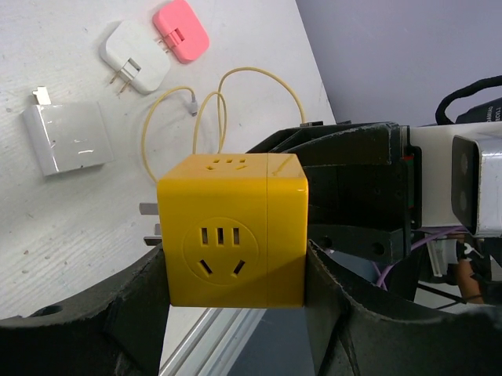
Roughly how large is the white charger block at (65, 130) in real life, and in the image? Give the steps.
True span ≈ 5.4 cm
Edge pixels: (60, 104), (74, 169)
Span in pixels = √((74 - 60)² + (169 - 104)²) = 66 px
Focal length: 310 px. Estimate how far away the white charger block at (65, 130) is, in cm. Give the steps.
Depth = focal length × true span / span in pixels = 310 × 5.4 / 66 = 25.4 cm
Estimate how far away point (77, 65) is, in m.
0.287
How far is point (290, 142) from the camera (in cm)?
21.1
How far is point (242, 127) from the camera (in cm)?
46.2
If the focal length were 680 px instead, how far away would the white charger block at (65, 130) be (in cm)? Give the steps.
Depth = focal length × true span / span in pixels = 680 × 5.4 / 66 = 55.6 cm
